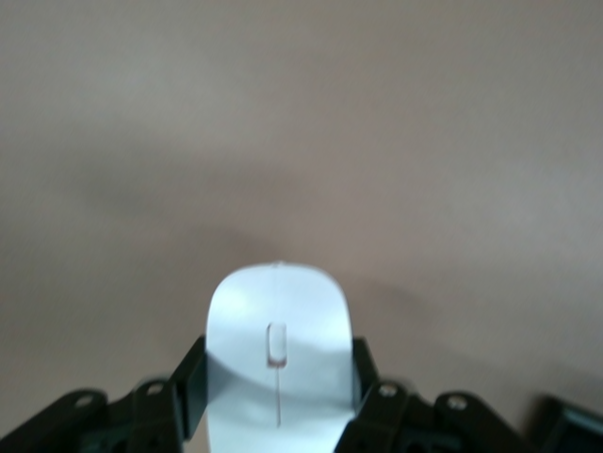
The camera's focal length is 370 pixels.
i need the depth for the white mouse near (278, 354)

13.5 centimeters.

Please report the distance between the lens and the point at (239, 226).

21.4 centimeters.

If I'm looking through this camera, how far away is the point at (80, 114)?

22.1 centimeters.

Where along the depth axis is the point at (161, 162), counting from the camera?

21.7 centimeters.

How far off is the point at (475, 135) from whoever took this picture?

19.1 centimeters.

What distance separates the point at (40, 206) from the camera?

23.1 centimeters.

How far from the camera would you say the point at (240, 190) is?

21.2 centimeters.

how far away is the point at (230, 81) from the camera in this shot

20.6 centimeters.

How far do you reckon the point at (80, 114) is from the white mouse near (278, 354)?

19.2 centimeters.

